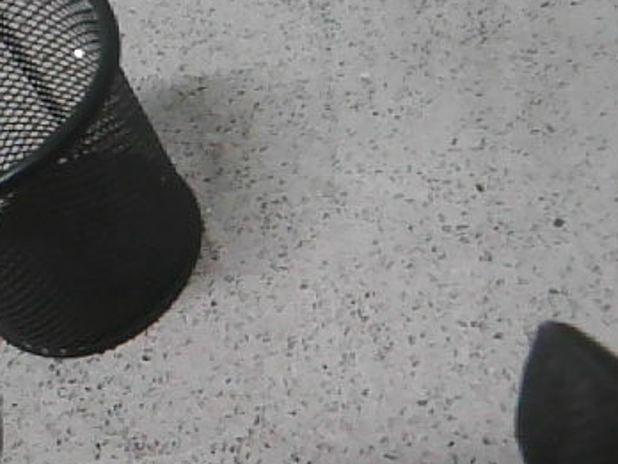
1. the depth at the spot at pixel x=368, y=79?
33.0 centimetres
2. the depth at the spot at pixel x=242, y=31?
35.5 centimetres
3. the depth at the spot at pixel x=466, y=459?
25.2 centimetres
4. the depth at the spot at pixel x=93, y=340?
28.6 centimetres
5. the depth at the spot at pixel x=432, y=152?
30.7 centimetres
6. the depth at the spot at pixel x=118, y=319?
28.3 centimetres
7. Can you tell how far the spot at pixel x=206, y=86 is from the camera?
34.3 centimetres
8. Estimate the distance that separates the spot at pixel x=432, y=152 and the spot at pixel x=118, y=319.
12.2 centimetres
